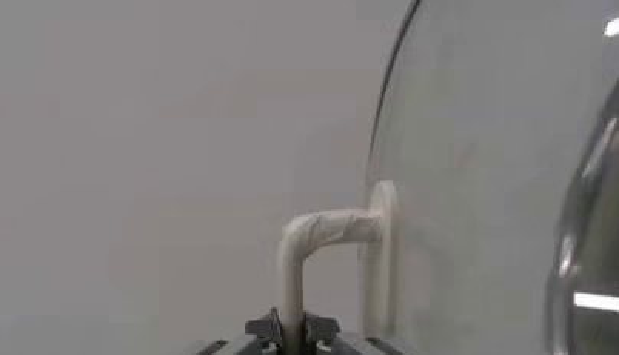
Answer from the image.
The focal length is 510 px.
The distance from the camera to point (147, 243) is 21.5 inches.
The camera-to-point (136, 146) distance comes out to 21.7 inches.
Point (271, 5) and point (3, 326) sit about 18.5 inches from each other.
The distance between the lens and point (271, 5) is 22.4 inches.
